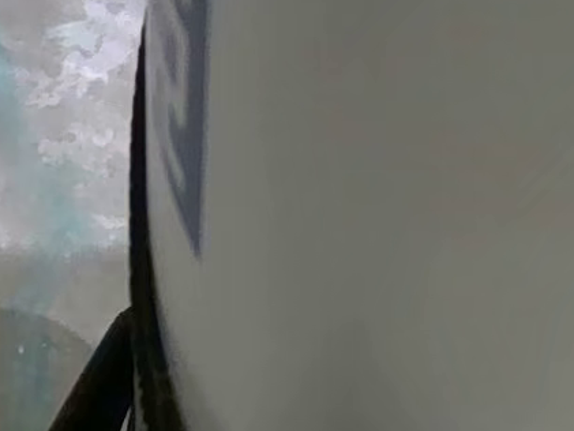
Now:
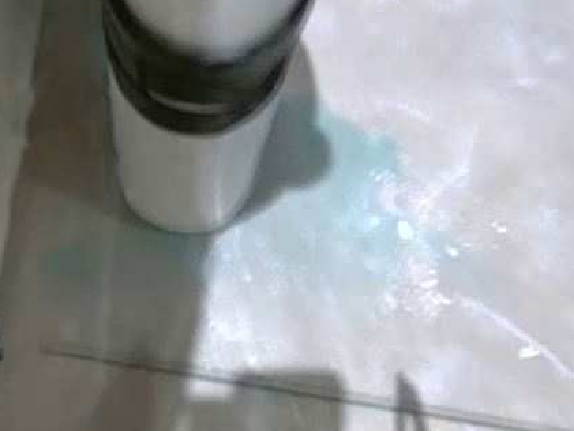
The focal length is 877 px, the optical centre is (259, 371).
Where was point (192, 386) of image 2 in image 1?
out of view
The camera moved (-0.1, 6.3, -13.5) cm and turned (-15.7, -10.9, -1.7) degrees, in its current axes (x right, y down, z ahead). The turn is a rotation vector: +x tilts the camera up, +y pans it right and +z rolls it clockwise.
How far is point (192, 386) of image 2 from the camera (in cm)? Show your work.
Match in image 1: out of view, so can't triangulate
Depth ≈ 37.4 cm
